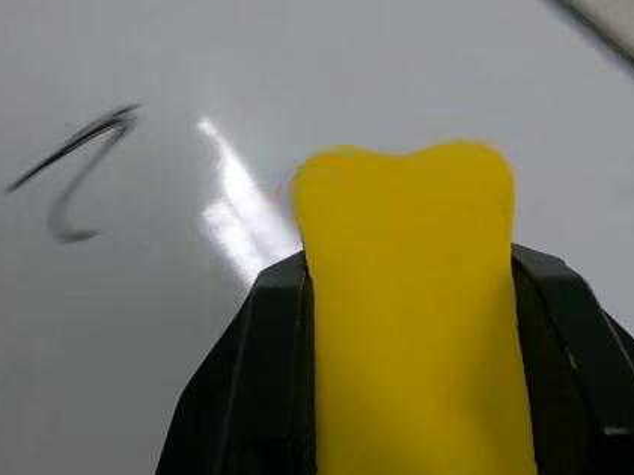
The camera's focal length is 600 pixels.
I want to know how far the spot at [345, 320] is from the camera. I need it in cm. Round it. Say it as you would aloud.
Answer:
Eight centimetres.
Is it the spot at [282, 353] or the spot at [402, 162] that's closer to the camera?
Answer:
The spot at [282, 353].
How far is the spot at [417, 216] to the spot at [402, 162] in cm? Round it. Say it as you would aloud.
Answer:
One centimetre.
